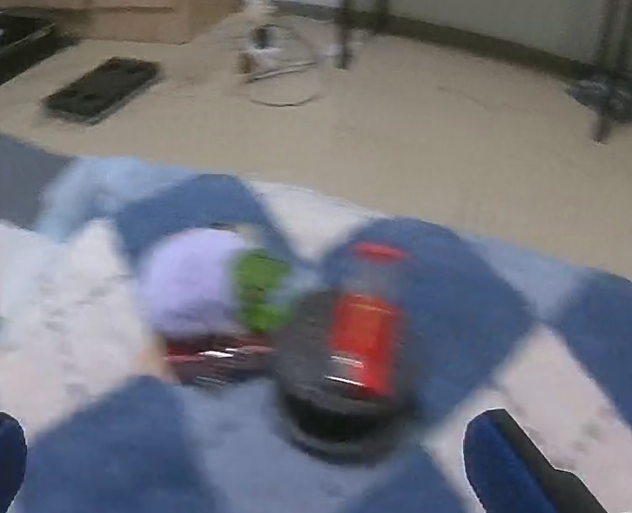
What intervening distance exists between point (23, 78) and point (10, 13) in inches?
22.66

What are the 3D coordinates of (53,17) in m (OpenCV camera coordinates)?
(-1.041, -0.995, 1.885)

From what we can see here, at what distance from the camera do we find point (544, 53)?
188.2 centimetres

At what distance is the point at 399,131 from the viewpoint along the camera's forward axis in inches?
59.01

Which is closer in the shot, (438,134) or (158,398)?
(158,398)

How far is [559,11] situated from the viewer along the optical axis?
1.754 metres

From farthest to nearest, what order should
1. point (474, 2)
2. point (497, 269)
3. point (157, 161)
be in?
point (474, 2) → point (157, 161) → point (497, 269)

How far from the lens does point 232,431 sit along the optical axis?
277 mm

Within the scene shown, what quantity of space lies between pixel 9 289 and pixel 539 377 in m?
0.364

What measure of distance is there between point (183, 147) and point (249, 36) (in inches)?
27.51

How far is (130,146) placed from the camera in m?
1.362

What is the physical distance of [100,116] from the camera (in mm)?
1436

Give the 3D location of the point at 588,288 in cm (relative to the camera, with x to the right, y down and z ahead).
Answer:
(18.5, 2.0, 33.4)

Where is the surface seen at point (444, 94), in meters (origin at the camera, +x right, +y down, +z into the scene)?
(0.427, -0.520, 1.680)

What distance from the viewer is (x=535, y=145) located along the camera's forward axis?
1504mm

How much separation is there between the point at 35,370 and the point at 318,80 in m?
1.536

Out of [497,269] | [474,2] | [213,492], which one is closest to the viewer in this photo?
[213,492]

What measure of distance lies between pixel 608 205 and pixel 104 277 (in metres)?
1.365

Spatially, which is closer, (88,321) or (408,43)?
(88,321)

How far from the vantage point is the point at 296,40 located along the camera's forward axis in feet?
6.104

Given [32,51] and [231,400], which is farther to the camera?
[32,51]

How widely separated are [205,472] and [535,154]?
1460mm

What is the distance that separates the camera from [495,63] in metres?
1.880
